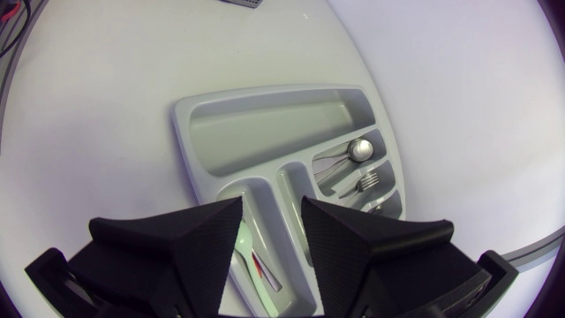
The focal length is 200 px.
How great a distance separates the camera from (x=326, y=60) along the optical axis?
0.43 m

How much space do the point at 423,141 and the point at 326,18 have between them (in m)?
0.52

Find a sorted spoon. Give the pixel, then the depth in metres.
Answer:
[358, 151], 0.357 metres

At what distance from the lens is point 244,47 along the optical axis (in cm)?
28.6

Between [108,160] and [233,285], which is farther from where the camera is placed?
[233,285]

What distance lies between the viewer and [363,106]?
0.37 meters

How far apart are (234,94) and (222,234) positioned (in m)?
0.15

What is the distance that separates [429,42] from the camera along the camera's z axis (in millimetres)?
430

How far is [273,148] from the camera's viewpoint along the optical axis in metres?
0.26

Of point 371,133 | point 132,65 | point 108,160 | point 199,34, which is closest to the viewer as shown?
point 108,160

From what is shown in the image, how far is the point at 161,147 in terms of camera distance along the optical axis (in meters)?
0.18

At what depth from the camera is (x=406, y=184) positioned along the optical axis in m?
0.58

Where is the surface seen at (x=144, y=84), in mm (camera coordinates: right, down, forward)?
(-144, -72, 181)

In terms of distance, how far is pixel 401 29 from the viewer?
1.615ft

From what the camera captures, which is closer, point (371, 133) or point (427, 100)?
point (371, 133)

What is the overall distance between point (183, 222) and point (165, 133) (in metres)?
0.14

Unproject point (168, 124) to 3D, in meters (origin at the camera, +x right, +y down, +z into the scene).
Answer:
(-0.111, -0.026, 0.189)

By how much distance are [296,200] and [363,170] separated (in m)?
0.16

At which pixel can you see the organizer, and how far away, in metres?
(264, 128), 0.261 metres
